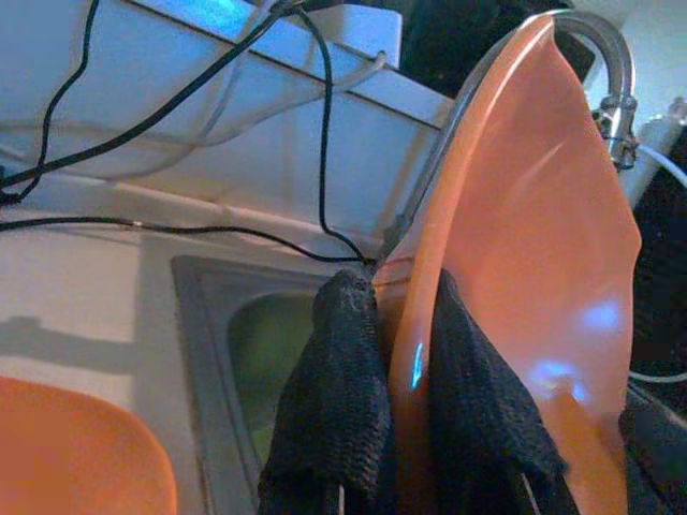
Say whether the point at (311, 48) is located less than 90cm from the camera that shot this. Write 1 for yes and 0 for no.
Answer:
1
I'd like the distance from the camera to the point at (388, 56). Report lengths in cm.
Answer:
44.2
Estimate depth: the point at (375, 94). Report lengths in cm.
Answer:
47.8
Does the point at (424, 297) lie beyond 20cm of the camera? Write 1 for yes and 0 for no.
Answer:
0
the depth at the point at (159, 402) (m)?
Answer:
0.266
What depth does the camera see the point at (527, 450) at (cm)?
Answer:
5.6
